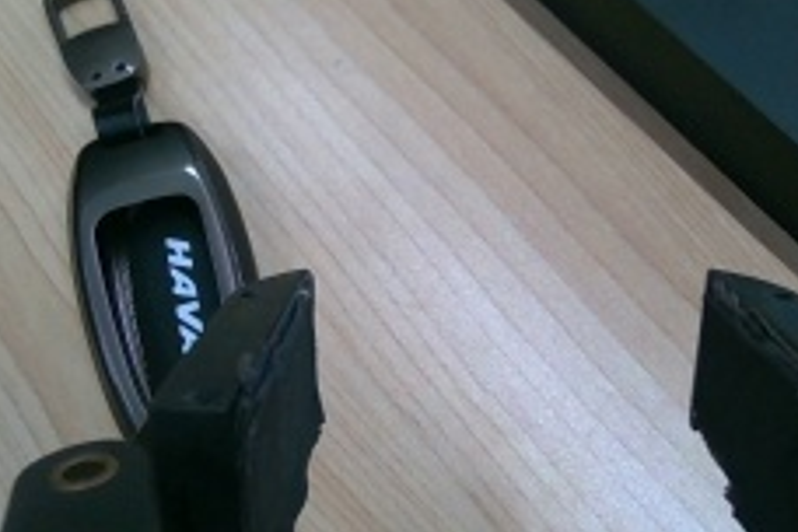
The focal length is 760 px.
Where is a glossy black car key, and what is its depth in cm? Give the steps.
Position in the image: (162, 257)
Endpoints: (71, 215), (223, 173)
Size in the image = √((223 − 71)² + (215 − 173)²) = 158 px
True size ≈ 3.7 cm
Depth = focal length × true size / size in the image = 760 × 3.7 / 158 = 17.8 cm
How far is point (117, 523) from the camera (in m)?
0.060
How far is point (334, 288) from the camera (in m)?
0.197
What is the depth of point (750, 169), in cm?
20.2
